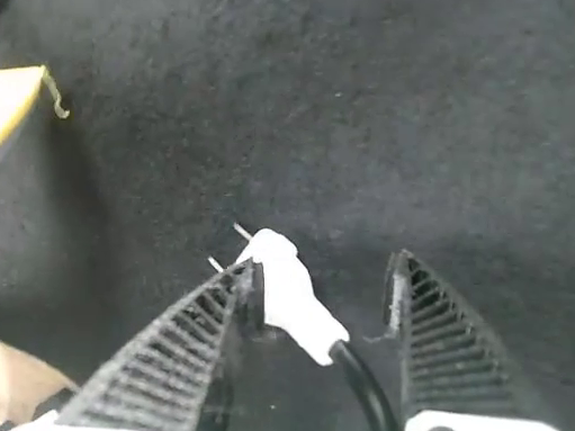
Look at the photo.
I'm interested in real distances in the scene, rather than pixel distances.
The distance separating point 333,406 and point 526,337 is roughly 6 cm.
In the comparison between point 526,337 and point 145,144, the closer to the camera is point 526,337.
The camera sees point 574,57 at a depth of 12 cm.
The distance between the lens and point 410,39 is 13 cm.
Point 191,95 has a depth from the camera of 15 cm.
The direct distance between point 191,95 and point 410,39 works out to 6 cm.
Straight-line distance, point 195,178 to point 145,144: 2 cm.
From the viewpoint of this photo, point 195,178 is 15 cm away.
